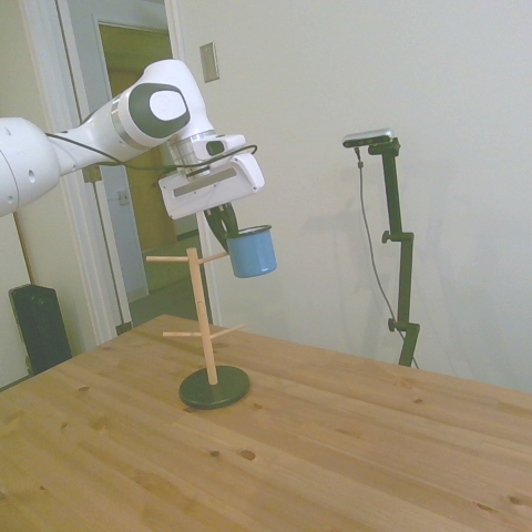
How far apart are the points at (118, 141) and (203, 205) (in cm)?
18.3
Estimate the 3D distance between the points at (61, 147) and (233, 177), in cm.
27.4
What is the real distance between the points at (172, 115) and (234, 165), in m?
0.128
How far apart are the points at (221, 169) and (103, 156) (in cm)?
19.7
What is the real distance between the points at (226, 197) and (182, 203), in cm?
9.5
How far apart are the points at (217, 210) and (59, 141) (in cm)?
28.1
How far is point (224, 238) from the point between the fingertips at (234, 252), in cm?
3.3
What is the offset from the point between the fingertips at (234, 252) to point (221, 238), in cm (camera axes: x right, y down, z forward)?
-2.5, -2.4, -1.0
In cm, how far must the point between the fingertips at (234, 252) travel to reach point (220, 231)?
4.9
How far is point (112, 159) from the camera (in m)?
0.741
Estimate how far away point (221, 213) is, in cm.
78.6
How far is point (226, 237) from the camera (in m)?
0.800
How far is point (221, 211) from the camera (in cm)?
78.4
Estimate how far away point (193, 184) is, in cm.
78.6
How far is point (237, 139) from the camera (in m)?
0.730
